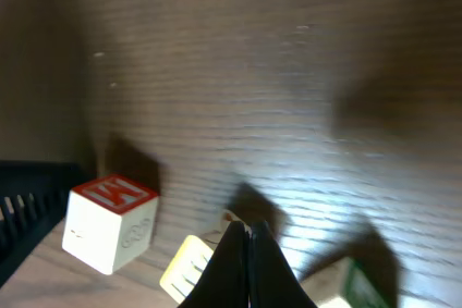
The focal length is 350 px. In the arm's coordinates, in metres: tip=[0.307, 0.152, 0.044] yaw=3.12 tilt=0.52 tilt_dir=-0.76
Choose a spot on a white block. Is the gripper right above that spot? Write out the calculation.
White block: pixel (111, 204)
Going straight down, the gripper lands at: (293, 194)
Gap right in the picture ≈ -0.075 m
Gap up in the picture ≈ -0.007 m
Picture right, in the arm's axes = (cos(yaw), sin(yaw)) = (cos(3.12), sin(3.12)) = (-1.000, 0.022)
Picture up, in the arm's axes = (-sin(yaw), cos(yaw)) = (-0.022, -1.000)
Move = gap right × picture right + gap up × picture up = -0.075 × (-1.000, 0.022) + (-0.007) × (-0.022, -1.000) = (0.075, 0.005) m
Goal = tip + move = (0.307, 0.152) + (0.075, 0.005) = (0.382, 0.157) m
Length of the move = √(0.075² + 0.005²) = 0.075 m
Lined up (within 0.02 m)? 0.075 ≥ 0.02, so no
